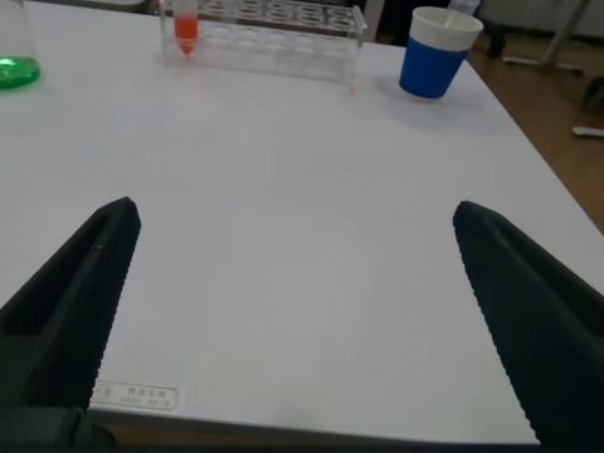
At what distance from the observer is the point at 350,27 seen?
49.6 centimetres

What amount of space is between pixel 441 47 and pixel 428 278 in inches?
11.40

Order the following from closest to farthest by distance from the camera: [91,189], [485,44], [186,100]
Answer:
[91,189] < [186,100] < [485,44]

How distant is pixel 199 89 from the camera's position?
460mm

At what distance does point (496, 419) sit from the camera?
23.6 centimetres

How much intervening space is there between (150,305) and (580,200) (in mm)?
1938

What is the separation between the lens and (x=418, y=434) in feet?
0.729

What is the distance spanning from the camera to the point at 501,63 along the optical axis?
2.838 m

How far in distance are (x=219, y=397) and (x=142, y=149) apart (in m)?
0.243

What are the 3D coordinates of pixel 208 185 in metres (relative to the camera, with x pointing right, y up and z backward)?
(-0.080, 0.035, -0.342)

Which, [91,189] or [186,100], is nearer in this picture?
[91,189]

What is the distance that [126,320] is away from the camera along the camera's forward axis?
239 mm

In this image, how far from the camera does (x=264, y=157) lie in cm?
38.3

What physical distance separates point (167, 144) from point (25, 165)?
0.121 metres

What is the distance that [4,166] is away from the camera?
0.318 metres

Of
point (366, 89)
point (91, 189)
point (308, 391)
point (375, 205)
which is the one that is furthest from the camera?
point (366, 89)

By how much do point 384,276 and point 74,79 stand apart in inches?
15.67

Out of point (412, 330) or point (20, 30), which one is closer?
point (412, 330)

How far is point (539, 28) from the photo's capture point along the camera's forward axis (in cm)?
339.5

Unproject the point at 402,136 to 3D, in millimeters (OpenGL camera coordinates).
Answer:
(106, 96, -450)

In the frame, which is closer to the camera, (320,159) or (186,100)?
(320,159)

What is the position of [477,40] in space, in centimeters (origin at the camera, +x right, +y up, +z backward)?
(128.1, 136.4, -312.0)

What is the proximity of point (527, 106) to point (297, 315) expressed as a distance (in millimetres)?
2573
